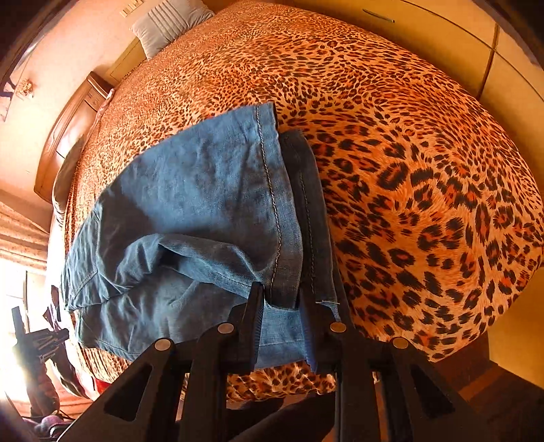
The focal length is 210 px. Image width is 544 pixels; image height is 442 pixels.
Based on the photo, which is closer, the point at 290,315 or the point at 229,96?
the point at 290,315

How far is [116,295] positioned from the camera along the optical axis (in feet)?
0.72

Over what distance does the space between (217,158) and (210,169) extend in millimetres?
12

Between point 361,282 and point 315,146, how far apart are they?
0.13 m

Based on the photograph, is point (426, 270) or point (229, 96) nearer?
point (426, 270)

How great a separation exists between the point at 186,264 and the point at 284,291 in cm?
10.2

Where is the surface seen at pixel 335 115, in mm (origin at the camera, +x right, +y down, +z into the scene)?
(62, -123, 189)

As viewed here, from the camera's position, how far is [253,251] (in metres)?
0.16

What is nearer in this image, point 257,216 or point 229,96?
point 257,216

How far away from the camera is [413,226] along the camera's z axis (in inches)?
5.38

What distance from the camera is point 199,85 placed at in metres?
0.31

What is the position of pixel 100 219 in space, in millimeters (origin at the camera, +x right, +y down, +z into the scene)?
(-268, -19, 233)

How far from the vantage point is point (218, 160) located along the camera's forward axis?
192 millimetres

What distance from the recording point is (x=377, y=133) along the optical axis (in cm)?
16.5

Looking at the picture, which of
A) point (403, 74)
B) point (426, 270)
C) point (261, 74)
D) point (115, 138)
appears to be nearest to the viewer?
point (426, 270)

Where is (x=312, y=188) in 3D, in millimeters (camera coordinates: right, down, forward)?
(29, -35, 166)

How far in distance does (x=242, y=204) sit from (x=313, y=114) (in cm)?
12.7

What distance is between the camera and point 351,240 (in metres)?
0.15

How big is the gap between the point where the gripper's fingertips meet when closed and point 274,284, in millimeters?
7

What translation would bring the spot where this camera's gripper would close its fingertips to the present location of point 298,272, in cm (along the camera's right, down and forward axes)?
(1.3, -0.9, 0.8)

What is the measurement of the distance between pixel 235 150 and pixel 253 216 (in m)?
0.07

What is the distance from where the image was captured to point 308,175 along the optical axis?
0.17 metres

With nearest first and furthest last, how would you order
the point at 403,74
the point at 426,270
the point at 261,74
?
the point at 426,270
the point at 403,74
the point at 261,74

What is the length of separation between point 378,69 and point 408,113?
0.311 ft

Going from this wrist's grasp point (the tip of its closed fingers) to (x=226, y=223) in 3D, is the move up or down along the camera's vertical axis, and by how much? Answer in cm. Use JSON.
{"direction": "up", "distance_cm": 4.4}

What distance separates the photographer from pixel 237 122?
0.19 m

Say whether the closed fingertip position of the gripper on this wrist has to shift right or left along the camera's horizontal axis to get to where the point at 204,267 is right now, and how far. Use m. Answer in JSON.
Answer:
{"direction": "left", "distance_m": 0.063}
